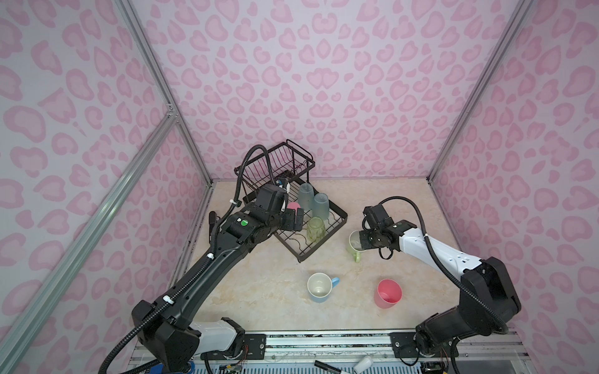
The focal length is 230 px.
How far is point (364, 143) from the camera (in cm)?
110.7
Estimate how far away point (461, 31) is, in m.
0.772
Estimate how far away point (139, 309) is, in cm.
39.8
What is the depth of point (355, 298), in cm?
84.9
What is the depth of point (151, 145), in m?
0.791
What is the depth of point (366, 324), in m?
0.799
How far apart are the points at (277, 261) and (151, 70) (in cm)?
82.6
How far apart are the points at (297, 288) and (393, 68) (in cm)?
88.9
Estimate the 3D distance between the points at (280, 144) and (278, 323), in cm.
70.7
